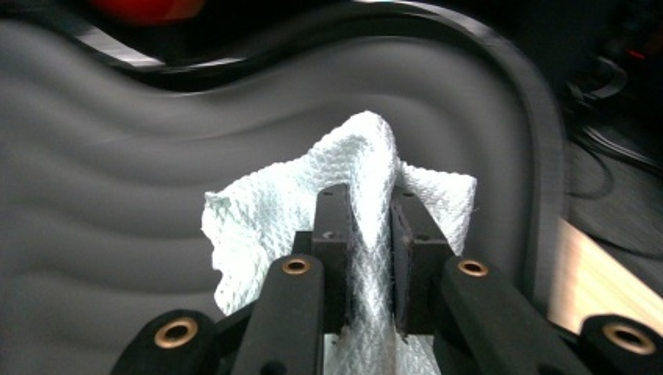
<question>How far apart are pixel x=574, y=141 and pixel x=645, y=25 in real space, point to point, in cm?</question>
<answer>45.5 centimeters</answer>
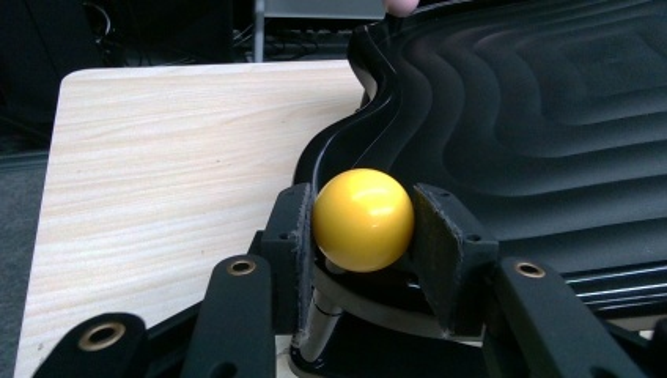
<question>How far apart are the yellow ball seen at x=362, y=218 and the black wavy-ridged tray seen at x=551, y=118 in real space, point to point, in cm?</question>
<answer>14.1 centimeters</answer>
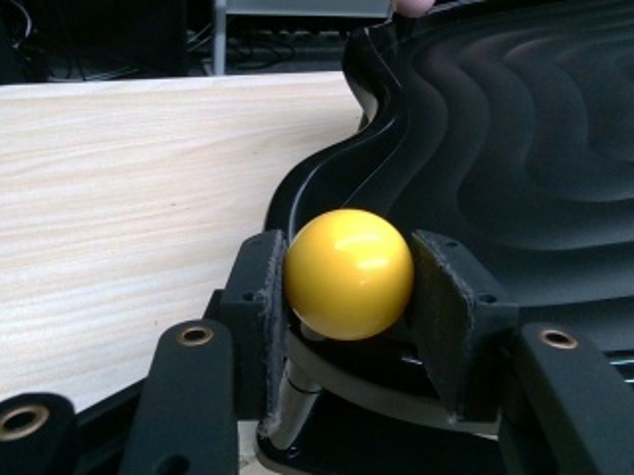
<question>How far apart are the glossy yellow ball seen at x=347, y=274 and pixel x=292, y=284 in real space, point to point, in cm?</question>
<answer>1.3 centimeters</answer>
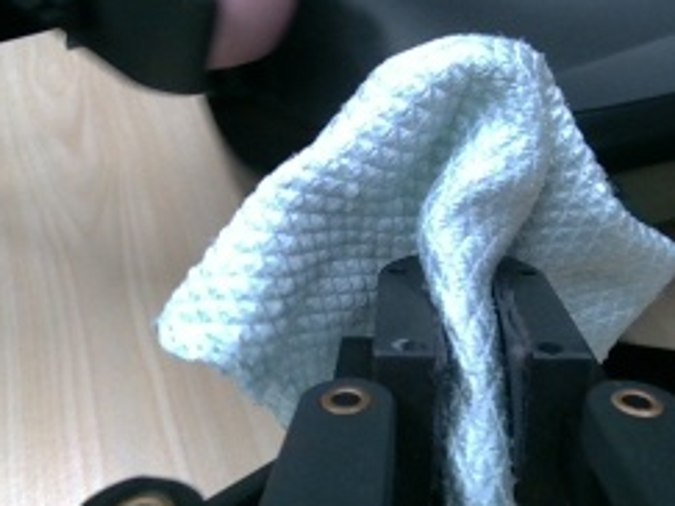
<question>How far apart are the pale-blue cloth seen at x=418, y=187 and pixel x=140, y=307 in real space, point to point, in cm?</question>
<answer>17.5 centimeters</answer>
